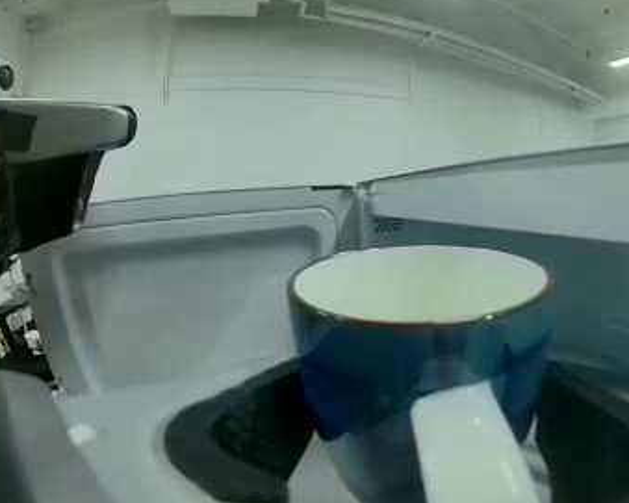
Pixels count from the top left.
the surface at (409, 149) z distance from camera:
313cm.
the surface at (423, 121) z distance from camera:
308cm.
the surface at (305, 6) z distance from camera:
224cm.
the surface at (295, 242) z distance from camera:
29cm.
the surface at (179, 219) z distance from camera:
27cm.
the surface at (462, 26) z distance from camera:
271cm.
